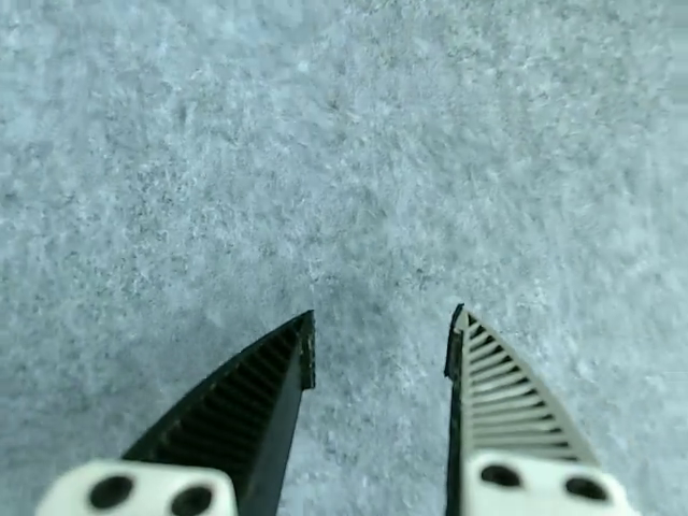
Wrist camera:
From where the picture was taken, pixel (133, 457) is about 3.1 in away.
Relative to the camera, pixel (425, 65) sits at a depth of 6.3 in.
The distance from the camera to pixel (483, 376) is 4.0 in.
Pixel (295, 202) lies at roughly 6.1 in from the camera.
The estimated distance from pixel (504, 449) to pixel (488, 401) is 0.5 in.
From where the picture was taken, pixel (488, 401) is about 3.7 in away.
